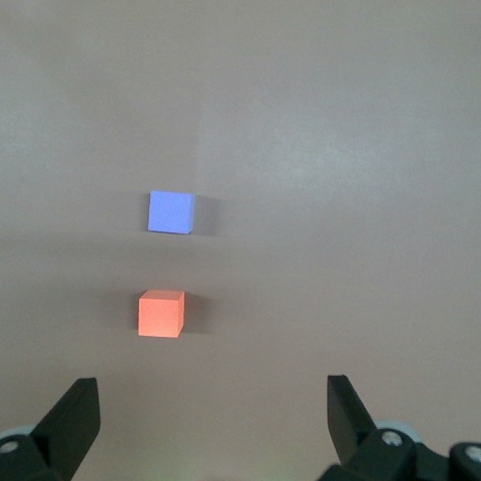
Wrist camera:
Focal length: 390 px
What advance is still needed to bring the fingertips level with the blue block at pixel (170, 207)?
Around 42.3cm forward.

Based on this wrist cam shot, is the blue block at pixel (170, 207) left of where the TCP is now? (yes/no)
Yes.

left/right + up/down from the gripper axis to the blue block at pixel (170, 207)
It's 8.6cm left and 6.2cm up.

